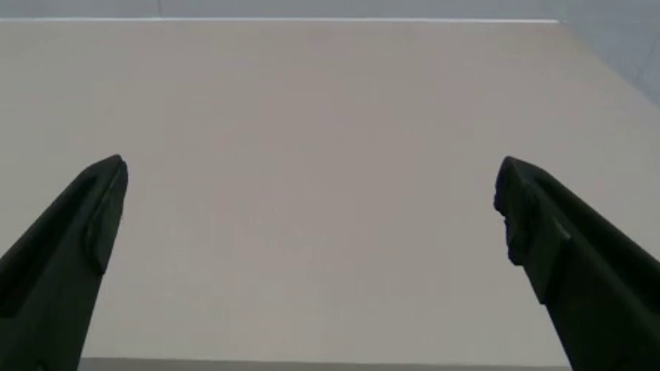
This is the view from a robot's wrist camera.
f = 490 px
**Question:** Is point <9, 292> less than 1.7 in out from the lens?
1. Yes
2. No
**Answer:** 2

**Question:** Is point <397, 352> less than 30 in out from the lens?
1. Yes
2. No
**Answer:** 1

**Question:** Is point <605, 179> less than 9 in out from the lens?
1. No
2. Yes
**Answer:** 1

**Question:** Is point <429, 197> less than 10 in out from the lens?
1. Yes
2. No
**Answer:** 2

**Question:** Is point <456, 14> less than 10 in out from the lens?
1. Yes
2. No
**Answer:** 2

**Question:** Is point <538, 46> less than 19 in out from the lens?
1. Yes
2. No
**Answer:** 2

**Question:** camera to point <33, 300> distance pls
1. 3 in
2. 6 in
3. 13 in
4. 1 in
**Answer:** 1

